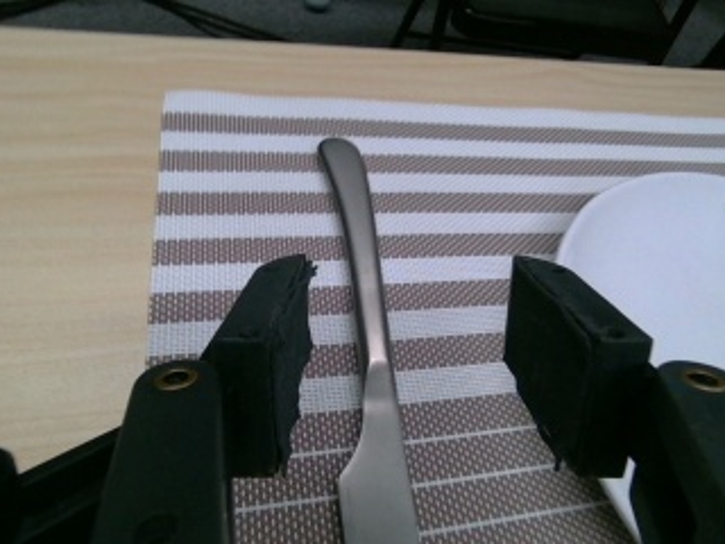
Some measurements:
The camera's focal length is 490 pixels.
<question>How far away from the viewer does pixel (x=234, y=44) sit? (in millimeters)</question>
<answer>I'd estimate 247 mm.</answer>
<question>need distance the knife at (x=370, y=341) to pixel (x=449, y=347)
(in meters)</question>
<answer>Close to 0.029 m.</answer>
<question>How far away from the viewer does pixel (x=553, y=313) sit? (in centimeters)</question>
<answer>Around 8.4 cm.</answer>
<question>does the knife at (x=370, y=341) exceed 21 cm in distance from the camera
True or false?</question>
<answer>false</answer>
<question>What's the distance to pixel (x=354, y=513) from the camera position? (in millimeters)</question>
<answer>The camera is 136 mm from pixel (x=354, y=513).</answer>
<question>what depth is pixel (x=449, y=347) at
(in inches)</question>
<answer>Somewhere near 6.7 in.</answer>
